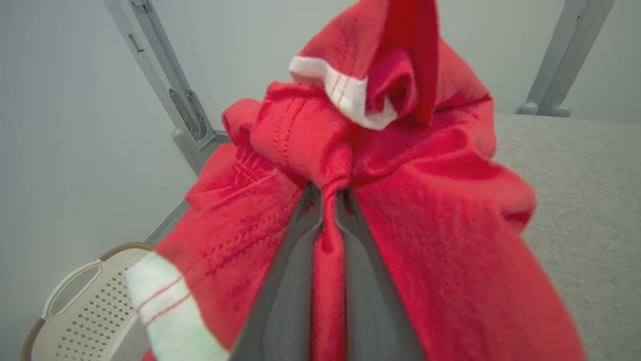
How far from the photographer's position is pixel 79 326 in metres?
0.412

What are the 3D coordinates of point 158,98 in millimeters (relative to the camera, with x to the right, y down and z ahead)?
(-362, -168, 541)

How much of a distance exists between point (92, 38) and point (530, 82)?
0.852m

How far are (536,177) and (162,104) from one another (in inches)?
26.22

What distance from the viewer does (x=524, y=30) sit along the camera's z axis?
1.472 ft

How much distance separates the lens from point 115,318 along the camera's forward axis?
1.526ft

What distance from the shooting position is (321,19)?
0.557m

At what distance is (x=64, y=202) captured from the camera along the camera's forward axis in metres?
0.396

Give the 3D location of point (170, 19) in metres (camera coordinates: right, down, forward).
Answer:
(-0.429, -0.438, 0.678)

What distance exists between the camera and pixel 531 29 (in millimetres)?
444

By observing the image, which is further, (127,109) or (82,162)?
(127,109)

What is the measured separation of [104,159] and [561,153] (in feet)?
2.215

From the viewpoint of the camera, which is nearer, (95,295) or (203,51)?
(95,295)

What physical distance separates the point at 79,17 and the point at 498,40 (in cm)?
76.5

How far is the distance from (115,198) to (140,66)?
274mm

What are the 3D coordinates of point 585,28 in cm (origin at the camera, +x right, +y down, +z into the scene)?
(48.5, -26.5, 41.2)

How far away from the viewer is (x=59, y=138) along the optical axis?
0.379 m

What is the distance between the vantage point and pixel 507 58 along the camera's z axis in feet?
1.606

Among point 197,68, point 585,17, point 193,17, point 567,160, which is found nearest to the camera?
point 567,160

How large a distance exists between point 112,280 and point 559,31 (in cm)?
98.2

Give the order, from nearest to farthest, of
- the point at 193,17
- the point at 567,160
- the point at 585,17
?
the point at 567,160 < the point at 585,17 < the point at 193,17

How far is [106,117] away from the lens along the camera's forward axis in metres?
0.444
